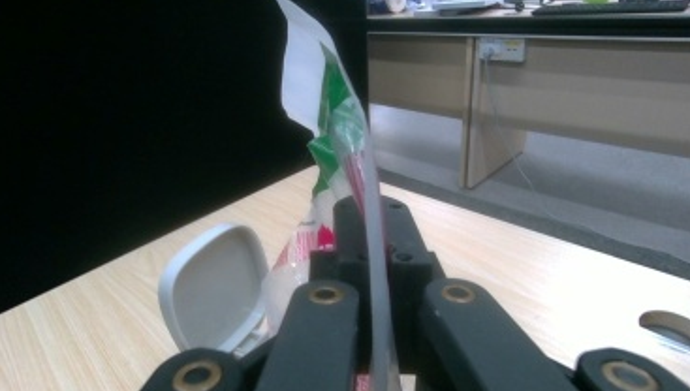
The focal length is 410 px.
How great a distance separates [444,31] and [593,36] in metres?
0.53

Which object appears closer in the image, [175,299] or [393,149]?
[175,299]

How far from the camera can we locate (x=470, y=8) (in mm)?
1745

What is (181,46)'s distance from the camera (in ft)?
2.49

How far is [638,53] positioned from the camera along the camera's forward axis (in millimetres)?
1311

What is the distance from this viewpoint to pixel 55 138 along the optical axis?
643mm

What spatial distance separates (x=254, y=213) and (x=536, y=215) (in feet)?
4.67

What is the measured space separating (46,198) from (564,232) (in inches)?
64.18

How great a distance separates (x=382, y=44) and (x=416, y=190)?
0.70 meters

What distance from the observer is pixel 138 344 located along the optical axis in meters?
0.40

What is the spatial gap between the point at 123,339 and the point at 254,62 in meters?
0.66

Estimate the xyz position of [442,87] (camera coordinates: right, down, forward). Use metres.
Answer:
(0.418, -0.464, 1.778)

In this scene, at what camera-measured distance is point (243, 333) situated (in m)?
0.26

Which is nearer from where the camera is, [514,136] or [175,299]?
[175,299]

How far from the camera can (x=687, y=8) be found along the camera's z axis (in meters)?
1.26

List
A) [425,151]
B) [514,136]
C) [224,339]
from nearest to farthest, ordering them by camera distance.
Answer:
[224,339]
[514,136]
[425,151]

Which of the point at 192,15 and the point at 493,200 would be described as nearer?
the point at 192,15

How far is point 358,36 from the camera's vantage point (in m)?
1.21

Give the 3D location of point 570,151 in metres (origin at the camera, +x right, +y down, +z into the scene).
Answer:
(1.173, -0.230, 2.172)

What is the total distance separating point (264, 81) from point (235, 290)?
2.479 ft

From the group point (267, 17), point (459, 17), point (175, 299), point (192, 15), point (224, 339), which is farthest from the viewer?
point (459, 17)

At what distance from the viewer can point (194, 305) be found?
0.736 ft

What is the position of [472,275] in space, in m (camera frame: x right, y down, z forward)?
(0.138, 0.087, 0.448)
